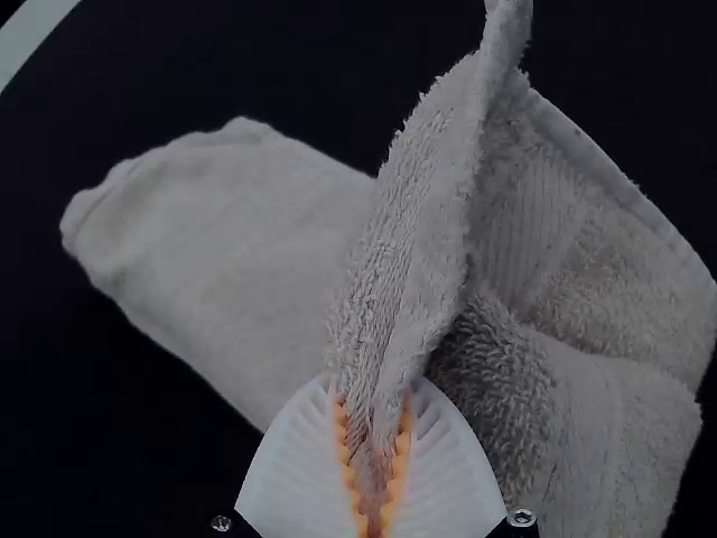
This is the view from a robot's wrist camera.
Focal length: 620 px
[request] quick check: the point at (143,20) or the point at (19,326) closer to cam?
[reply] point at (19,326)
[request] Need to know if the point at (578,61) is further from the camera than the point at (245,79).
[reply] No.
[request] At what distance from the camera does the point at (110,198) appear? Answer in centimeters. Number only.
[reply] 27.3
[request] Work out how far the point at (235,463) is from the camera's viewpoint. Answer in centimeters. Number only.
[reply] 24.0
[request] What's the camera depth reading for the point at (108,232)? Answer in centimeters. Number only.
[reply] 27.1
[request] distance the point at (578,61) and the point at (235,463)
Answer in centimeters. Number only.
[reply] 25.9
